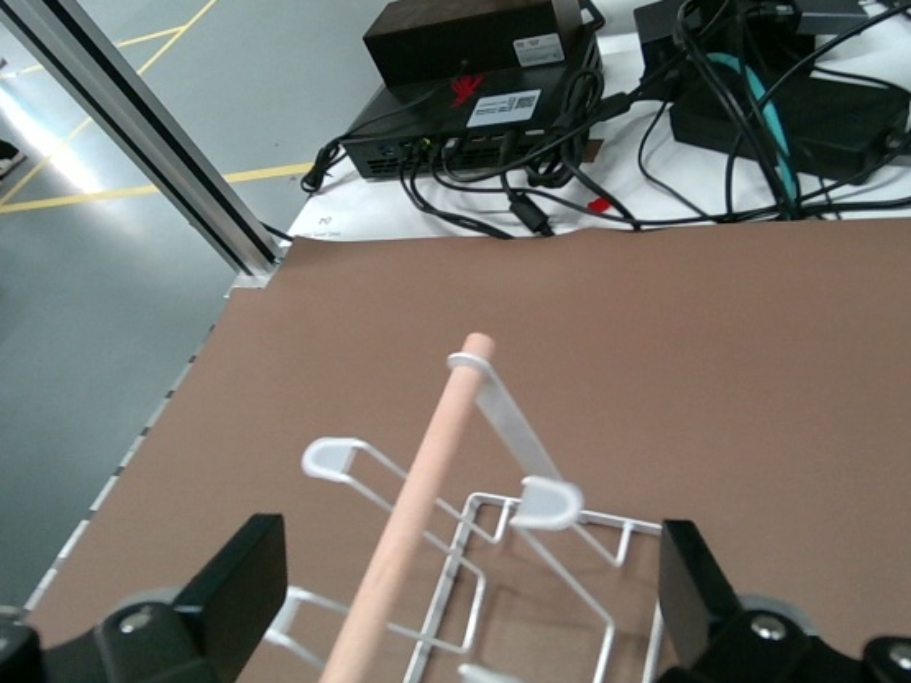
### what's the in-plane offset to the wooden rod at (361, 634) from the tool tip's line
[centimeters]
left by 3.9 / down by 4.6

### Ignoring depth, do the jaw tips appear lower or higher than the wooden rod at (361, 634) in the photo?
higher

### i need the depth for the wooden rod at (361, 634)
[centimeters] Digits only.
20.6

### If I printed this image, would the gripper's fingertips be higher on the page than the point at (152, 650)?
yes

